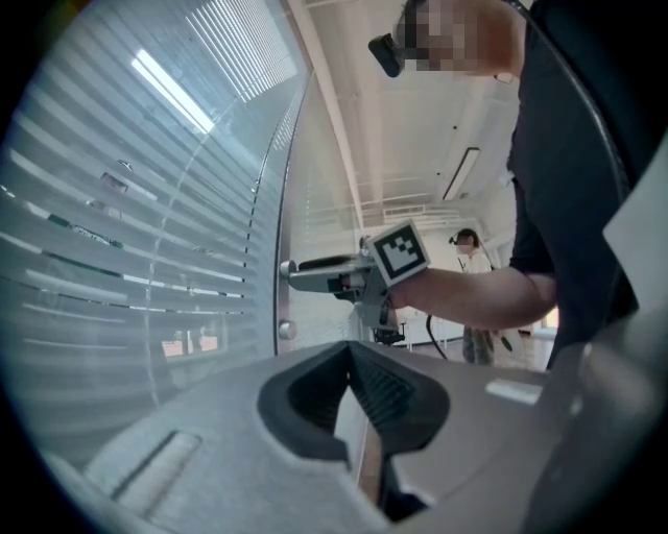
> How far would I have to move to get from the surface at x=437, y=229 to the knob at x=286, y=269 in a straight line? Roughly is fine.
431 cm
> Who is nearer to the camera, the knob at x=286, y=269 or the surface at x=373, y=249?
the surface at x=373, y=249
> Need to know the nearer one: the surface at x=445, y=172 or the surface at x=437, y=229.
the surface at x=445, y=172
> What's the additional depth of the surface at x=360, y=163 compared with the surface at x=402, y=282? Roughly is fine.
232 cm
> Farther one, the surface at x=424, y=194 or the surface at x=210, y=342?
the surface at x=424, y=194
> Roughly how far is the surface at x=360, y=163 from the surface at x=210, y=342 in the actual scene? Roughly is fine.
311 cm
